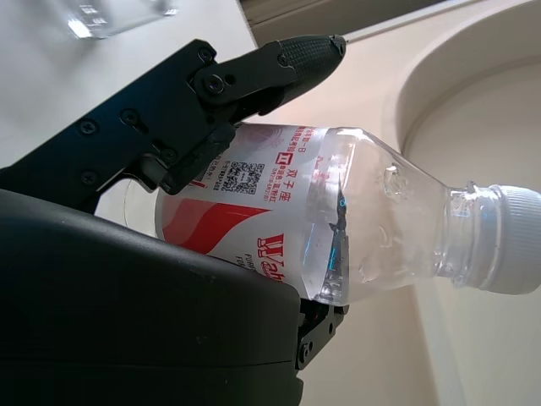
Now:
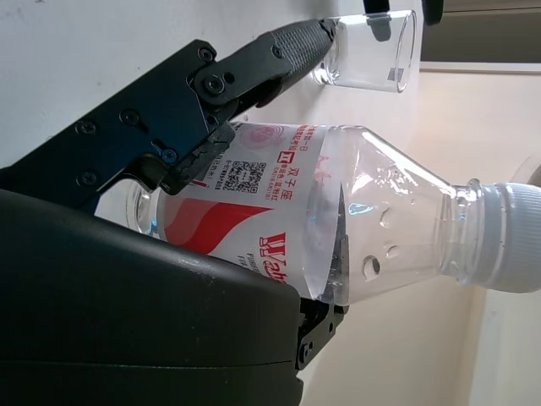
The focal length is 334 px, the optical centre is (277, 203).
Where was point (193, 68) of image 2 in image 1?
on the gripper
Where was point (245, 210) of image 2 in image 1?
moved
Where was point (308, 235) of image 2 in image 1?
moved
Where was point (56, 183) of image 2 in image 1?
on the gripper
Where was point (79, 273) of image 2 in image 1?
on the gripper
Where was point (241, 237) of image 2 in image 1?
moved
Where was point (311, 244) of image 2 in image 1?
moved
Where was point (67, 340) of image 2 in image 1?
on the gripper
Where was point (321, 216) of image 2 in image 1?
moved
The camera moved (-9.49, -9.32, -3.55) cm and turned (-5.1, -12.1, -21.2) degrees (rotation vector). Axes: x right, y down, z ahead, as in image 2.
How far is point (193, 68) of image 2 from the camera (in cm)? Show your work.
Same point in image 1: it moves with the camera, so can't triangulate
Depth: about 8.1 cm
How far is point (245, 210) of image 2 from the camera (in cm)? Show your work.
Same point in image 1: it moved, so can't triangulate
Depth: about 9.2 cm
